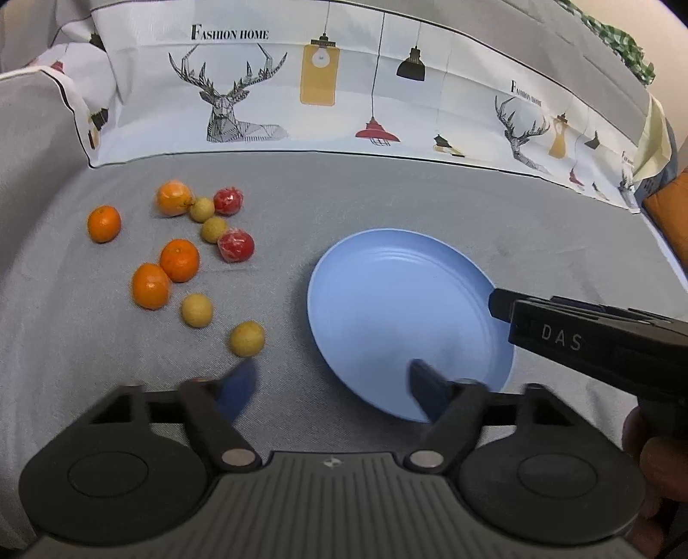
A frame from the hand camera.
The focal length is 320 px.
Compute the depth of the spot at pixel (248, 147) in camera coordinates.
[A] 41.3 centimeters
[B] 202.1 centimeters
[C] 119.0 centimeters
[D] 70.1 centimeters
A
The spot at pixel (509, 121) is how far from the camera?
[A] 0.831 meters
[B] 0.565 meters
B
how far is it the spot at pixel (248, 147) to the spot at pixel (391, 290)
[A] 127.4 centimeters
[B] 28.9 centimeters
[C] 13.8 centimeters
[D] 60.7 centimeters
B
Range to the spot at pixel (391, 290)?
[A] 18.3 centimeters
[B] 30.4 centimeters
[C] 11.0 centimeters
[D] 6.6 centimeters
B
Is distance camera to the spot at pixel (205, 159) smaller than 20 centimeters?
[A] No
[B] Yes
A
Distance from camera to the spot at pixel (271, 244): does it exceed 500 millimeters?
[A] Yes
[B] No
B
